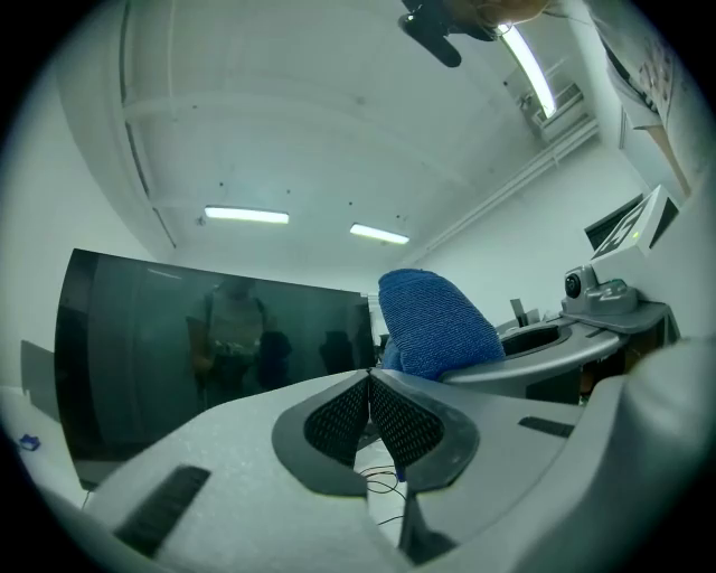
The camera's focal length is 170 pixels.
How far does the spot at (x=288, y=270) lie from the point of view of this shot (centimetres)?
~330.8 centimetres

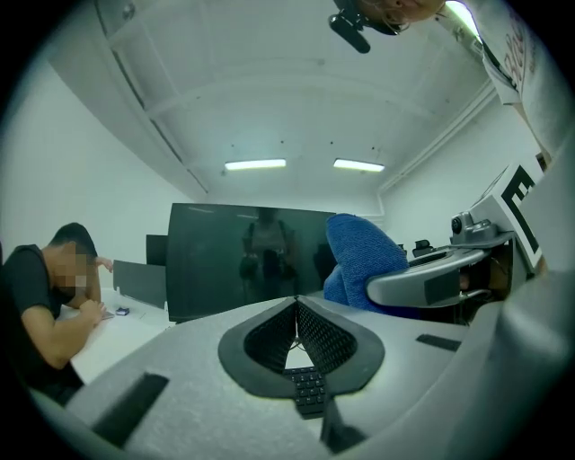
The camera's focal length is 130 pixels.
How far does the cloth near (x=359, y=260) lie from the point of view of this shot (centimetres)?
~12.2 centimetres

